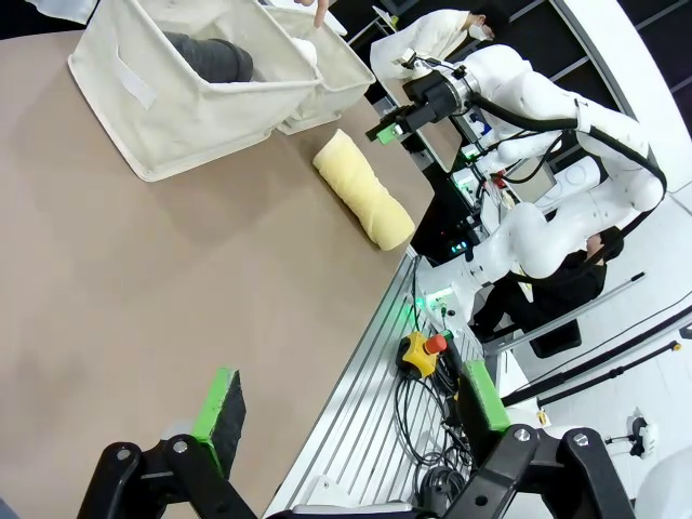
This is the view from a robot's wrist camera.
> what depth is the surface at (x=616, y=449) at
In millimetres, please.
1098
> The surface at (x=157, y=308) nearer to the lens than the surface at (x=334, y=104)?
Yes
> I'd like the distance from the camera to the surface at (x=470, y=254). In millimetres, please.
1013
> How far back from the lens is the surface at (x=274, y=233), in millimetres?
505
> Which is closer to where the photo was taken from, the surface at (x=593, y=329) or the surface at (x=55, y=378)?
surface at (x=55, y=378)
> how far apart the surface at (x=616, y=449) and the surface at (x=157, y=308)
In millimetres, please.
1547
